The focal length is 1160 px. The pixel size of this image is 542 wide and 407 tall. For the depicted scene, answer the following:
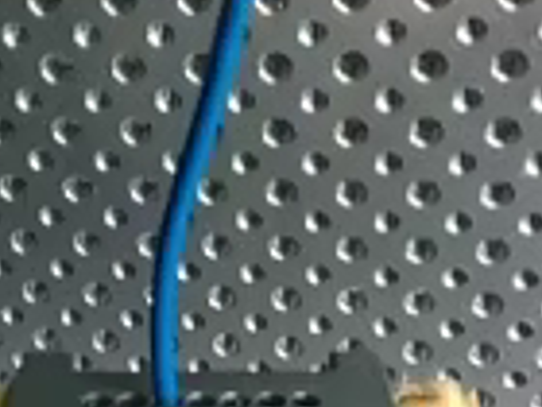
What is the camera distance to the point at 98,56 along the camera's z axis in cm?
31.4

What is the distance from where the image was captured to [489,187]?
33.2 centimetres

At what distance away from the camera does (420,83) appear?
31.1cm

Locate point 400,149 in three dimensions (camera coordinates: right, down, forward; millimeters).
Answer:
(35, -15, 324)

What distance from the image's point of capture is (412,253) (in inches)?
13.63

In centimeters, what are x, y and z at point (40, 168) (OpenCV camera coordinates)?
(-6.7, -1.0, 33.8)

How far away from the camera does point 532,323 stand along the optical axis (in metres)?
0.355

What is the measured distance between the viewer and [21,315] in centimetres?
37.3

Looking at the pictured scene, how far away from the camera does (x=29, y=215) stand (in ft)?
1.139

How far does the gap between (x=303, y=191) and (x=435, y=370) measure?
0.258 feet

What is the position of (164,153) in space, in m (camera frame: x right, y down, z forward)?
(-0.030, -0.014, 0.330)

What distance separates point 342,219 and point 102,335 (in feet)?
0.304

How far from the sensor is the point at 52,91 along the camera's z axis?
321 mm

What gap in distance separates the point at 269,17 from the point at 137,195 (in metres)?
0.071

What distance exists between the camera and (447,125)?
31.8 cm
